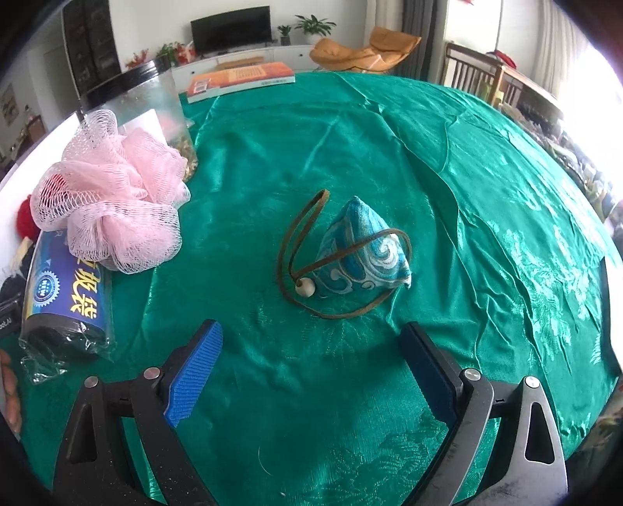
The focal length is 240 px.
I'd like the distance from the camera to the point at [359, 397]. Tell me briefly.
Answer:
From the viewpoint of this photo, the point at [359, 397] is 9.7 cm away.
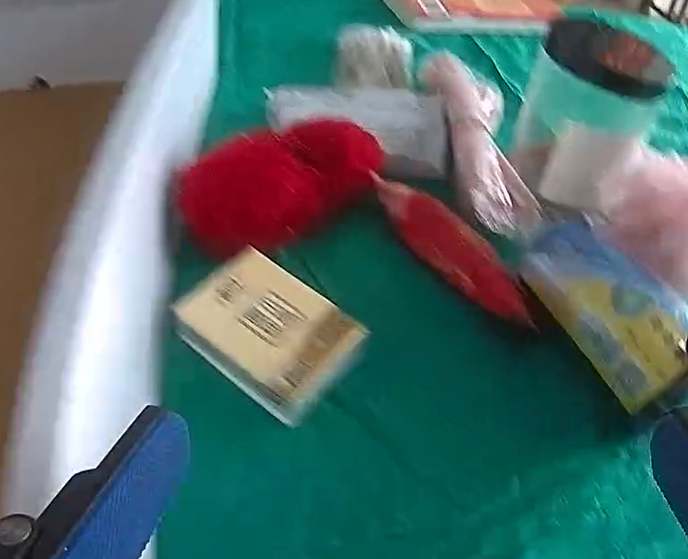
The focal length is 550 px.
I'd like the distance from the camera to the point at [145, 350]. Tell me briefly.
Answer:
From the viewpoint of this photo, the point at [145, 350] is 21.8 cm away.
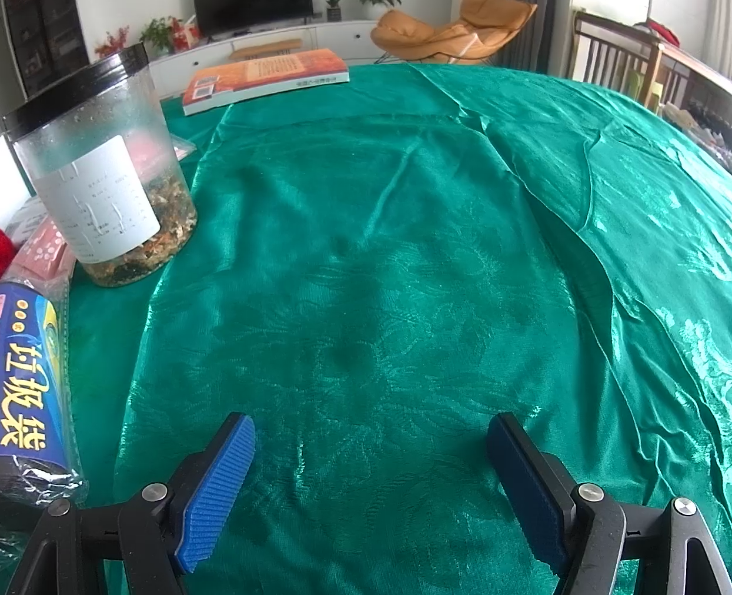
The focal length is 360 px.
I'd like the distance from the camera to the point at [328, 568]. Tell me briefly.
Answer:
From the viewpoint of this photo, the point at [328, 568] is 8.7 cm away.
